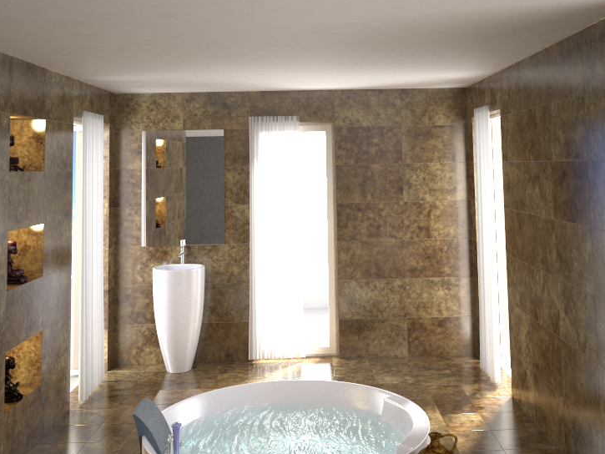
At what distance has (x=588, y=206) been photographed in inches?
153

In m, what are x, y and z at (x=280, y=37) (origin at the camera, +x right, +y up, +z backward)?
(-0.12, 1.04, -3.90)

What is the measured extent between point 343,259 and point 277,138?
1290mm

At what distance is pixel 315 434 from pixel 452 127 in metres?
3.21

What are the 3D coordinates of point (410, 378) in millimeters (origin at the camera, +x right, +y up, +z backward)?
(903, -1238, -6305)

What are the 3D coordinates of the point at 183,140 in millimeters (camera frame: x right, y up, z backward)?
(-1125, 814, -6813)

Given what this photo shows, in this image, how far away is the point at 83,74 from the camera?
5.37m

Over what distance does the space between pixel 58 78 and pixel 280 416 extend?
9.41 feet

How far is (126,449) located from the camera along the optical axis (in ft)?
15.3

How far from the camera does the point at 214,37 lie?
12.7 feet

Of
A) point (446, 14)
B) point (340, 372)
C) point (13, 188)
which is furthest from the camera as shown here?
point (340, 372)

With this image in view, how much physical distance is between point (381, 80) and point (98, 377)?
3.42 metres

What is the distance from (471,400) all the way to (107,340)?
3.21 metres

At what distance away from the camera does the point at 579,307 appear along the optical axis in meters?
4.15

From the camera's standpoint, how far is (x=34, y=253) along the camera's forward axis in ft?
16.8

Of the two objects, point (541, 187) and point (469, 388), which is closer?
point (541, 187)

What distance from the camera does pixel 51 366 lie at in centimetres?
537

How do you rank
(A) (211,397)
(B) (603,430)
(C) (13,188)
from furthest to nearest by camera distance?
(A) (211,397) > (C) (13,188) > (B) (603,430)

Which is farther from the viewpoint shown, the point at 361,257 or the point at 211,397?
the point at 361,257

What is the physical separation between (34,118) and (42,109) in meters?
0.08

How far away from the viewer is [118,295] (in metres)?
6.95

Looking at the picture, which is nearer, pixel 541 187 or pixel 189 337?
pixel 541 187

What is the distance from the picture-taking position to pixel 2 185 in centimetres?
441
